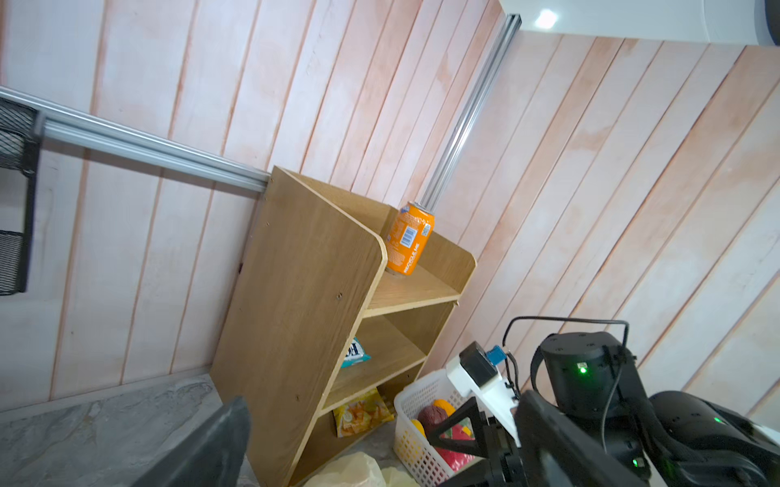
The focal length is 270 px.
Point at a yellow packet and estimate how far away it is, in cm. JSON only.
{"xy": [361, 414], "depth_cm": 55.2}
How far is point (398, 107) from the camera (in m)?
0.634
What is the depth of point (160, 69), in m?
0.348
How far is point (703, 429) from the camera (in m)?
0.234
